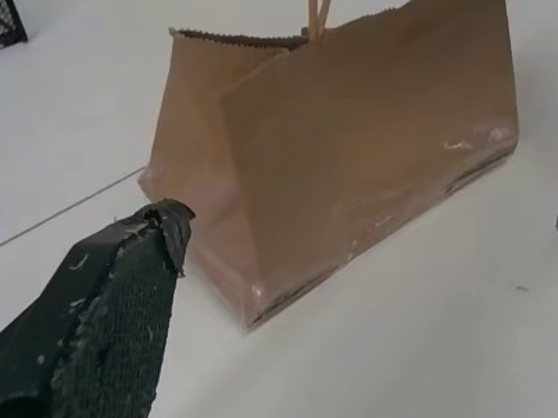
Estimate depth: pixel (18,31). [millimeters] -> roughly 459 millimeters
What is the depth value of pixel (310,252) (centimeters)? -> roughly 28 centimeters
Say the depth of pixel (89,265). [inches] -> roughly 3 inches
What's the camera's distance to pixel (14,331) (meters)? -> roughly 0.07 meters
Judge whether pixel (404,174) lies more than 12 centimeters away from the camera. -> yes
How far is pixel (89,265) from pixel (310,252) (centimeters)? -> roughly 21 centimeters
